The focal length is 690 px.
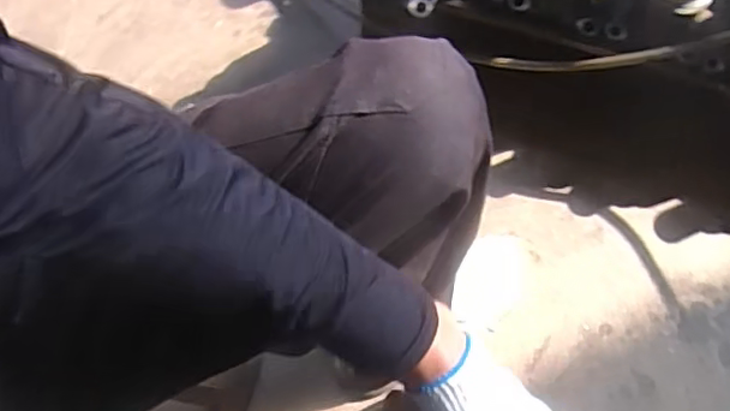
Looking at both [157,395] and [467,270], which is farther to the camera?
[467,270]

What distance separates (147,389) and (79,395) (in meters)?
0.040

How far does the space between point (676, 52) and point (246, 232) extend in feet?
1.810

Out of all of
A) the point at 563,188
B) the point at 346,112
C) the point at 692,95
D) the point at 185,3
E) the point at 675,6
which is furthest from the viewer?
the point at 185,3

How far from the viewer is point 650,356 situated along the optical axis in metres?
0.782

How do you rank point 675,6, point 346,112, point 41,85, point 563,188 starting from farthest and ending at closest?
1. point 563,188
2. point 675,6
3. point 346,112
4. point 41,85

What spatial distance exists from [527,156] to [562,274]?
154mm

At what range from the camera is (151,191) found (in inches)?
12.55

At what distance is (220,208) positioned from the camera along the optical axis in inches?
12.93

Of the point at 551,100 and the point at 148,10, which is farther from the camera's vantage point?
the point at 148,10

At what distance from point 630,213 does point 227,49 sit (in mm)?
578

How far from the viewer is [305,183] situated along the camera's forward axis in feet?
1.318

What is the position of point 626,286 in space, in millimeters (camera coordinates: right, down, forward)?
(315, 99, 804)

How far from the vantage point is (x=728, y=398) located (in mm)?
756

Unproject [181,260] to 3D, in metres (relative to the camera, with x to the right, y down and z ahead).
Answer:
(-0.083, 0.025, 0.333)

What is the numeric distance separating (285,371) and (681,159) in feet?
1.762

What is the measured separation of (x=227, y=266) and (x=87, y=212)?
6.4cm

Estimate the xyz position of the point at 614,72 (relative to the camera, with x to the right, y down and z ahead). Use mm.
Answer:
(280, -149, 744)

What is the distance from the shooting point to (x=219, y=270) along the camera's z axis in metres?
0.337

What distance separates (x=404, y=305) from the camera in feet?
1.270

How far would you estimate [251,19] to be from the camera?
0.967 metres

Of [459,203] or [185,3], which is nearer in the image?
[459,203]

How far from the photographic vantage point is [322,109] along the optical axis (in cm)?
39.0
